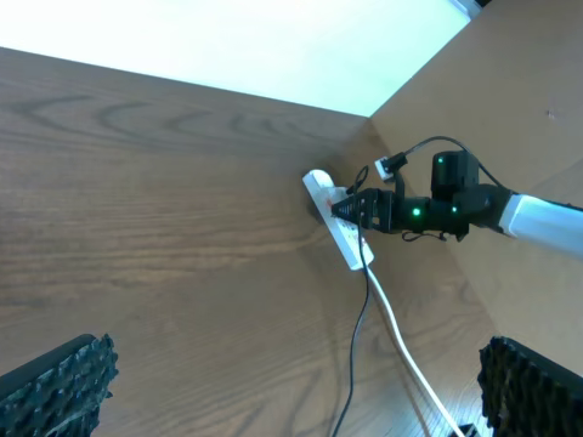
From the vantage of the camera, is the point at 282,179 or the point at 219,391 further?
the point at 282,179

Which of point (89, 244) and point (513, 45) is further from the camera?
point (513, 45)

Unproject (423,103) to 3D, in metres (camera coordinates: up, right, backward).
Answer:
(0.304, 0.349, -1.035)

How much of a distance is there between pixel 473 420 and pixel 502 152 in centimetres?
58.4

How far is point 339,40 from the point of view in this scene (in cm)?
79.6

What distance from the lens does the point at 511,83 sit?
882 millimetres

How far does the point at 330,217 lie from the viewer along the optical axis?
73.2 centimetres

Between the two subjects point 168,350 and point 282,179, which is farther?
point 282,179

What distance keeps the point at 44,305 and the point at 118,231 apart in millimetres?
118

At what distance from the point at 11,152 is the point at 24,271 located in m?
0.14

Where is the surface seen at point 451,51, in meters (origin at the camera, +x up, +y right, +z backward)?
(0.418, 0.400, -0.975)

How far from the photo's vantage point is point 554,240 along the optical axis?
1.488ft

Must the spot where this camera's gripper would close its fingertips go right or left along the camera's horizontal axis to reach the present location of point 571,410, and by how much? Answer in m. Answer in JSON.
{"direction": "right", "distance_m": 0.048}

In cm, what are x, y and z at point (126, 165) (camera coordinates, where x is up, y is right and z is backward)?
(7.1, -22.0, -53.0)

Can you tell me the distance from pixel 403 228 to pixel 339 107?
1.649ft

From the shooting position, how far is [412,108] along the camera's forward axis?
105.9 centimetres

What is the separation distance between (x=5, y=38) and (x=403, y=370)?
75.2 cm

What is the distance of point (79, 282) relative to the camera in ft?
1.36

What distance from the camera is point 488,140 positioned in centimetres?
92.7

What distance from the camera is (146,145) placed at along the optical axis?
56.9 centimetres

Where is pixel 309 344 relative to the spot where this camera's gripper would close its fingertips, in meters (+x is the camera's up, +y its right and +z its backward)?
(-0.147, 0.025, -0.471)

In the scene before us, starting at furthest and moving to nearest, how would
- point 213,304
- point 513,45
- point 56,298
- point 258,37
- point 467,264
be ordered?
point 467,264 → point 513,45 → point 258,37 → point 213,304 → point 56,298

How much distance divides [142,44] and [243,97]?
0.764 feet

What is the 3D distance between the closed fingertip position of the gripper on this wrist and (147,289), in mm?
402

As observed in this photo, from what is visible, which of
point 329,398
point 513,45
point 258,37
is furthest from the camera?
point 513,45

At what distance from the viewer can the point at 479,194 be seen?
1.748 feet

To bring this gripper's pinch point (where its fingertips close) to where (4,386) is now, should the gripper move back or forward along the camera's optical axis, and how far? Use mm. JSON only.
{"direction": "back", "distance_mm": 27}
